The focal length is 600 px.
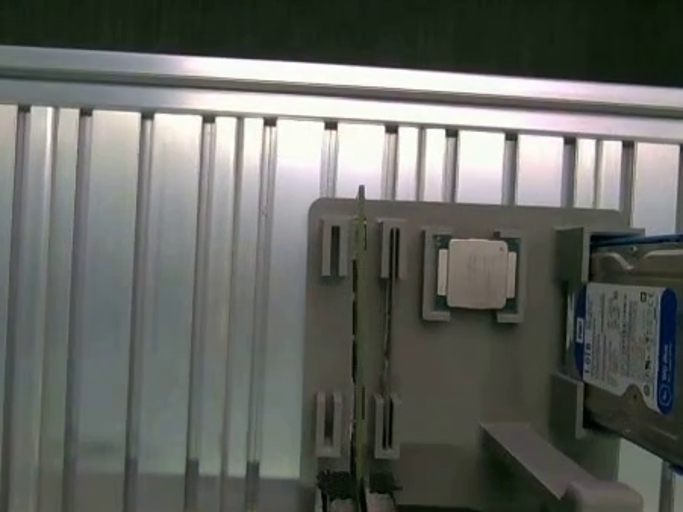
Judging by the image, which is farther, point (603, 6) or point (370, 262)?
point (603, 6)

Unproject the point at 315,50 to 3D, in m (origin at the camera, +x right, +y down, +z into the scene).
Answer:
(-0.054, -0.427, 1.248)

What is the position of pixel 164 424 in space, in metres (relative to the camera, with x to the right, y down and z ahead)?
(-0.115, 0.110, 0.383)

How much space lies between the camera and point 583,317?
362mm

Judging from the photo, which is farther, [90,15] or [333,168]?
[90,15]

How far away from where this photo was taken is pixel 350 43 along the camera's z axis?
1.255 m

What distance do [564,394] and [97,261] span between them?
30.8 cm

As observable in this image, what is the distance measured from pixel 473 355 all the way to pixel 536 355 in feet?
0.138

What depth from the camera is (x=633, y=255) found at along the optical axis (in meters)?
0.312

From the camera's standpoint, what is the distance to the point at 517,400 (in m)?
0.388

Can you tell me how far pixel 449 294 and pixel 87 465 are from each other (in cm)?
25.8

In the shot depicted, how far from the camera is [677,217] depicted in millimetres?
409

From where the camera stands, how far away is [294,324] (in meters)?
0.386

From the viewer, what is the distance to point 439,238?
1.238 feet

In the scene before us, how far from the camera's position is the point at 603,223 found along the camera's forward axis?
0.394 metres

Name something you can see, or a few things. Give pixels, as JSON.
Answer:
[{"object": "ram", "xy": [361, 355]}]

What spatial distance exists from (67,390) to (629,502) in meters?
0.327

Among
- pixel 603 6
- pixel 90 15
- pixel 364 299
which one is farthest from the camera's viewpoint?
pixel 603 6
